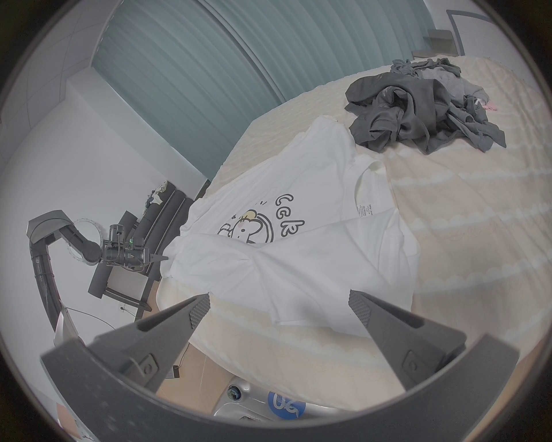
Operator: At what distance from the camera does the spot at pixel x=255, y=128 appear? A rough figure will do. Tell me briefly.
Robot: About 927 mm.
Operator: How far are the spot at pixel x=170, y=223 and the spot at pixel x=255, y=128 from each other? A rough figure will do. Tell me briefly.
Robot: About 1568 mm apart.
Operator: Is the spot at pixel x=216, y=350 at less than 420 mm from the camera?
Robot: yes
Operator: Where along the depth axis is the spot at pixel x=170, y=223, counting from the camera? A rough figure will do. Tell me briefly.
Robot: I'd say 1664 mm.
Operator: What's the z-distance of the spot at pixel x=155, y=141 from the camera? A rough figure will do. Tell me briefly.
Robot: Roughly 1540 mm from the viewpoint.
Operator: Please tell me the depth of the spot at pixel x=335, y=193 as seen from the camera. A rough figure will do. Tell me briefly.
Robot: Roughly 246 mm from the viewpoint.
